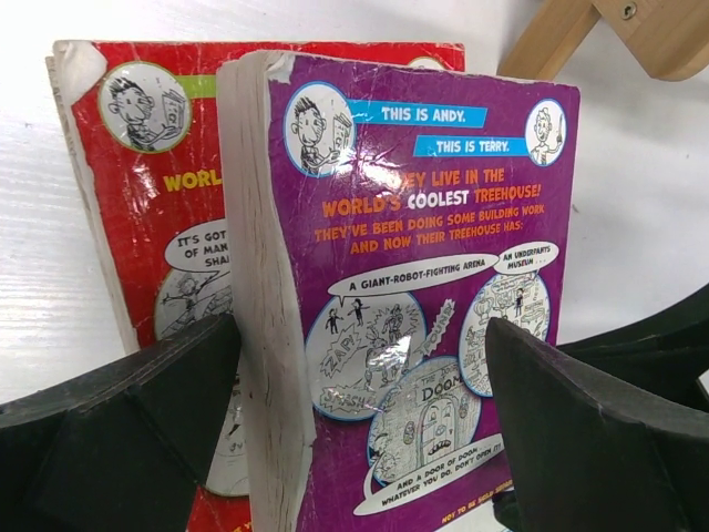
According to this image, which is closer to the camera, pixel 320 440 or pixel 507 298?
pixel 320 440

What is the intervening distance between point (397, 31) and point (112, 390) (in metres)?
0.226

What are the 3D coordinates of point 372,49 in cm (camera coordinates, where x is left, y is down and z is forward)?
(-0.6, -7.0, 15.6)

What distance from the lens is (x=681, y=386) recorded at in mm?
213

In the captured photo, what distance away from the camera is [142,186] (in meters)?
0.128

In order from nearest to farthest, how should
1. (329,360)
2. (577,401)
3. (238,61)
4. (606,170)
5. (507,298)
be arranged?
(577,401), (238,61), (329,360), (507,298), (606,170)

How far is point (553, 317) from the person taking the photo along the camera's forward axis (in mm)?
192

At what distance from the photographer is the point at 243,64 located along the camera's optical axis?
0.376 ft

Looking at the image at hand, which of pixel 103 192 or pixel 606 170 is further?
pixel 606 170

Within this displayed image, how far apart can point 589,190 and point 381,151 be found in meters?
0.253

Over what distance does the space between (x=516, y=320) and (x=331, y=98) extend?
11.0 centimetres

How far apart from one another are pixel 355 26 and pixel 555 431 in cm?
21.8

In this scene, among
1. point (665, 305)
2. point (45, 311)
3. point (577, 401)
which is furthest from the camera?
point (665, 305)

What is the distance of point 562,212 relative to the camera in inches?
7.03

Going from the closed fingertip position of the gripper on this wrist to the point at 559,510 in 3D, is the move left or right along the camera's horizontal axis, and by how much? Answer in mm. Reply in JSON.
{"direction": "right", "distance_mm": 36}

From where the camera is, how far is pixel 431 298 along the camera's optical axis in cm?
15.2

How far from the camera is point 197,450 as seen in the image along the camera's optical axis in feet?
0.386

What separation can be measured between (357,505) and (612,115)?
0.300m

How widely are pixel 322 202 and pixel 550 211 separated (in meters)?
0.095

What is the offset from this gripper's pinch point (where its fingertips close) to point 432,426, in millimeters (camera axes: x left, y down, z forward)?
(-25, 37, 15)

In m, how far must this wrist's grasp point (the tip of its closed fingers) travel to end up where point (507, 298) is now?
0.059

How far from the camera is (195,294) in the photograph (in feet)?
0.469

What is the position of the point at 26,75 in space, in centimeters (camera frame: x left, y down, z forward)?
(13.1, -7.6, 19.6)

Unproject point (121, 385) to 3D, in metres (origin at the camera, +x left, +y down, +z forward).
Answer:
(0.043, 0.022, 0.090)

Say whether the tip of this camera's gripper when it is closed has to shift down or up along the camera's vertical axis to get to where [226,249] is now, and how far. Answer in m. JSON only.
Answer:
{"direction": "up", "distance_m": 0.023}

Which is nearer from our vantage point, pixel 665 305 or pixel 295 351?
pixel 295 351

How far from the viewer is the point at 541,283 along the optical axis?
181 millimetres
